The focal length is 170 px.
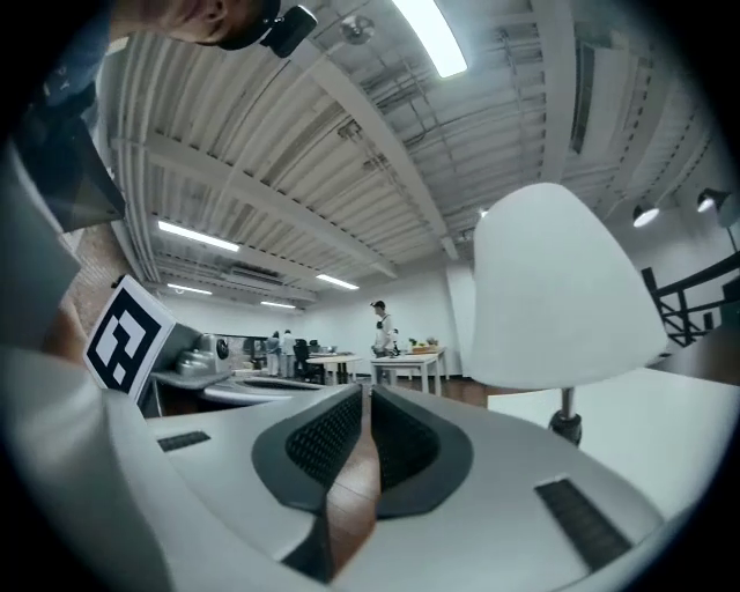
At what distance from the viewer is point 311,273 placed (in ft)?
13.366

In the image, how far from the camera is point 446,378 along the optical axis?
316.9 cm

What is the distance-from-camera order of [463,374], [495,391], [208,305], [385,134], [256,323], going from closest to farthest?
[385,134] → [495,391] → [463,374] → [208,305] → [256,323]

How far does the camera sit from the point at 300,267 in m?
3.830

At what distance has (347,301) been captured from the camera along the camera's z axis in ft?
16.417

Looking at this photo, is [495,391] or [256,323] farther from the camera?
[256,323]

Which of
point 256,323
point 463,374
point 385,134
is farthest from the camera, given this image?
point 256,323

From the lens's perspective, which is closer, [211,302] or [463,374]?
[463,374]

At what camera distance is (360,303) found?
4.754 m

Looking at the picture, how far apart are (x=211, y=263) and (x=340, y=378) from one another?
3788 mm

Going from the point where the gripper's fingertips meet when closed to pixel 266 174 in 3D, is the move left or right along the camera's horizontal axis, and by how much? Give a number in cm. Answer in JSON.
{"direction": "left", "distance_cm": 118.6}

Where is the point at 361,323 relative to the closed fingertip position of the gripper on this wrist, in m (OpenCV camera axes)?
(-0.205, 0.719, 4.515)

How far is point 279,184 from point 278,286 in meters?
2.955

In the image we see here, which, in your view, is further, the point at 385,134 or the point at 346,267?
the point at 346,267

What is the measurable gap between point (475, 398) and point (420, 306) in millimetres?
2196

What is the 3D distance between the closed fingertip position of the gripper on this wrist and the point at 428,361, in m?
1.977

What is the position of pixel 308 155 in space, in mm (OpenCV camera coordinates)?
(-648, -1478, 1505)

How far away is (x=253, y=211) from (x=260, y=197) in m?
0.598

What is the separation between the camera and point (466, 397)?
7.007 feet

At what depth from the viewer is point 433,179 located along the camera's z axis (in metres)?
1.905

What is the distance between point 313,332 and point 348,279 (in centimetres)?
218.0

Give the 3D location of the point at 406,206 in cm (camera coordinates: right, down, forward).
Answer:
(54.7, -129.8, 237.4)

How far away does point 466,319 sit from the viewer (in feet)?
10.178

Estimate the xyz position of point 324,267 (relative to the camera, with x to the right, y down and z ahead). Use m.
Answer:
(-1.094, -0.654, 4.140)

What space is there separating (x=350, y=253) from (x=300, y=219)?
1159 millimetres

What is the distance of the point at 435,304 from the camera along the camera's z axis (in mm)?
3660

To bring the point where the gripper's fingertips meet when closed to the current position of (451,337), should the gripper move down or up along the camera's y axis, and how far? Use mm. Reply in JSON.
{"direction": "down", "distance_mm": 830}
